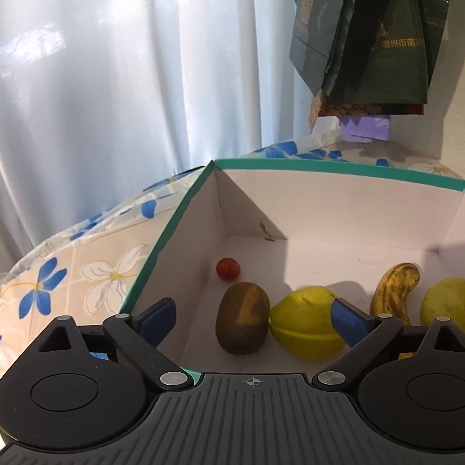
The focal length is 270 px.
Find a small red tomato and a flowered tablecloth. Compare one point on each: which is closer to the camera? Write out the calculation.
Small red tomato: at (228, 269), depth ≈ 27.3 cm
Flowered tablecloth: at (73, 264), depth ≈ 32.2 cm
Depths: 27.3 < 32.2
Answer: small red tomato
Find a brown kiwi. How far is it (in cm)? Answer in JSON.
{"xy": [243, 322], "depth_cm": 20.6}
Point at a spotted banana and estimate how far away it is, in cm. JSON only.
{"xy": [395, 290], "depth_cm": 21.7}
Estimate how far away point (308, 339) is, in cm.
18.4
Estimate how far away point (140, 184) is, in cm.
46.6
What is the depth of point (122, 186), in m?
0.448
